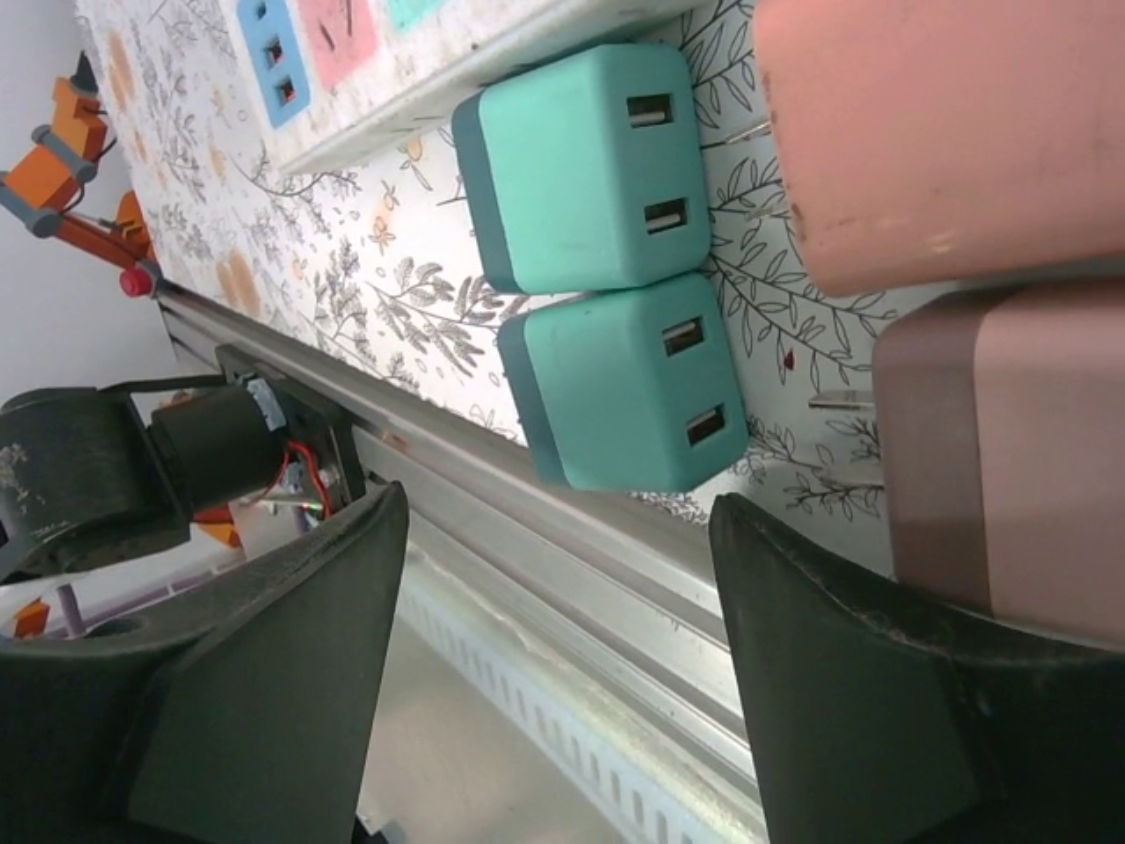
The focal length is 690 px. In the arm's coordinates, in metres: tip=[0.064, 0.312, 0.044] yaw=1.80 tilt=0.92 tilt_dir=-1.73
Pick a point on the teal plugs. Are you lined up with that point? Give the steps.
Teal plugs: pixel (607, 378)
Going straight down, the gripper lands at: (578, 497)
Offset right in the image ≈ 0.006 m
Offset up in the image ≈ 0.031 m
Image right, in the arm's axes = (cos(yaw), sin(yaw)) = (cos(1.80), sin(1.80)) = (-0.227, 0.974)
Image up, in the arm's axes = (-sin(yaw), cos(yaw)) = (-0.974, -0.227)
Move = offset right × image right + offset up × image up = 0.006 × (-0.227, 0.974) + 0.031 × (-0.974, -0.227) = (-0.032, -0.001) m
New position = tip + move = (0.064, 0.312) + (-0.032, -0.001) = (0.032, 0.311) m
Length of the move = √((-0.032)² + (-0.001)²) = 0.032 m
Lined up (within 0.02 m)? 0.032 ≥ 0.02, so no
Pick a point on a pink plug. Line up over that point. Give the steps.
Pink plug: pixel (950, 134)
Going straight down, the gripper lands at: (578, 497)
Offset right in the image ≈ 0.057 m
Offset up in the image ≈ 0.082 m
Image right, in the arm's axes = (cos(yaw), sin(yaw)) = (cos(1.80), sin(1.80)) = (-0.227, 0.974)
Image up, in the arm's axes = (-sin(yaw), cos(yaw)) = (-0.974, -0.227)
Move = offset right × image right + offset up × image up = 0.057 × (-0.227, 0.974) + 0.082 × (-0.974, -0.227) = (-0.093, 0.037) m
New position = tip + move = (0.064, 0.312) + (-0.093, 0.037) = (-0.029, 0.349) m
Length of the move = √((-0.093)² + 0.037²) = 0.100 m
Lined up to begin with (within 0.02 m)? 0.100 ≥ 0.02, so no
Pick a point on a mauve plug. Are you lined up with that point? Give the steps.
Mauve plug: pixel (1011, 466)
Going straight down, the gripper lands at: (578, 497)
Offset right in the image ≈ 0.074 m
Offset up in the image ≈ 0.048 m
Image right, in the arm's axes = (cos(yaw), sin(yaw)) = (cos(1.80), sin(1.80)) = (-0.227, 0.974)
Image up, in the arm's axes = (-sin(yaw), cos(yaw)) = (-0.974, -0.227)
Move = offset right × image right + offset up × image up = 0.074 × (-0.227, 0.974) + 0.048 × (-0.974, -0.227) = (-0.064, 0.061) m
New position = tip + move = (0.064, 0.312) + (-0.064, 0.061) = (0.000, 0.373) m
Length of the move = √((-0.064)² + 0.061²) = 0.088 m
Lined up (within 0.02 m)? 0.088 ≥ 0.02, so no
